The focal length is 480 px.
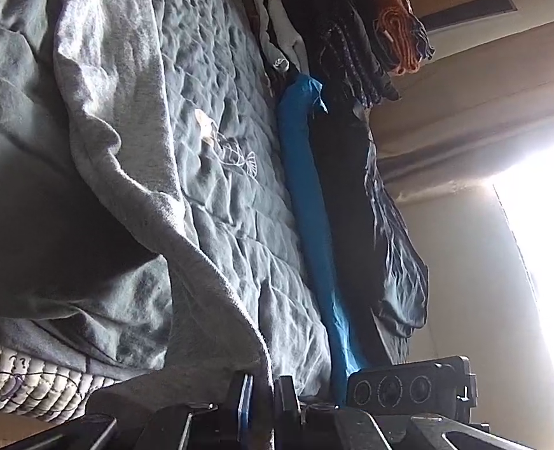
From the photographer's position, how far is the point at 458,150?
167.2cm

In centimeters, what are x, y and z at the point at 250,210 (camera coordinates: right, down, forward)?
(-2.9, -1.7, 53.8)

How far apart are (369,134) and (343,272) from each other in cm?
25.8

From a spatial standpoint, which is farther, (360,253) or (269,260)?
(360,253)

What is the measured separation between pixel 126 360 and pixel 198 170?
22.7 centimetres

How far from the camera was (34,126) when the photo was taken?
24.8cm

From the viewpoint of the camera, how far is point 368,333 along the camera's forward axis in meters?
0.666

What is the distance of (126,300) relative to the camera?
11.56 inches

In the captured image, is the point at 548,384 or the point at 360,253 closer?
the point at 360,253

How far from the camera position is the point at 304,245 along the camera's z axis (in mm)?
675

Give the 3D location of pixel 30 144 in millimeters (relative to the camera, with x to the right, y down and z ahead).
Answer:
(-137, -48, 239)

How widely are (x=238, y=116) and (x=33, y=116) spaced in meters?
0.392

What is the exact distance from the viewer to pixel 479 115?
166.1 centimetres

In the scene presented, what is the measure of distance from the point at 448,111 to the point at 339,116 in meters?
1.127

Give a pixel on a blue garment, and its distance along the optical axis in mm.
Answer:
(313, 206), 708 mm

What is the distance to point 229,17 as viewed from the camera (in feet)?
2.516

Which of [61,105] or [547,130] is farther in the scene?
[547,130]

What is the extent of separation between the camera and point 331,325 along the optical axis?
0.612 metres
